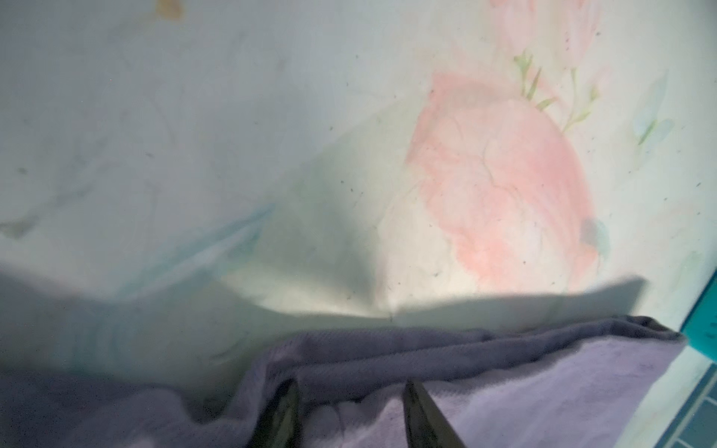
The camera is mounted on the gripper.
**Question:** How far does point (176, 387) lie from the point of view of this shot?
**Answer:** About 83mm from the camera.

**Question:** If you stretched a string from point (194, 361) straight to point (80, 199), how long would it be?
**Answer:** My estimate is 54mm.

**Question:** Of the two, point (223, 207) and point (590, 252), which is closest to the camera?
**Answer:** Point (223, 207) is nearer.

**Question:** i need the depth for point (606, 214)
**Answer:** Maybe 158mm.

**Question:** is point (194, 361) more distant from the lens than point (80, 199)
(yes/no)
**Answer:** Yes.

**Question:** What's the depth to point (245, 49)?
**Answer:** About 64mm.

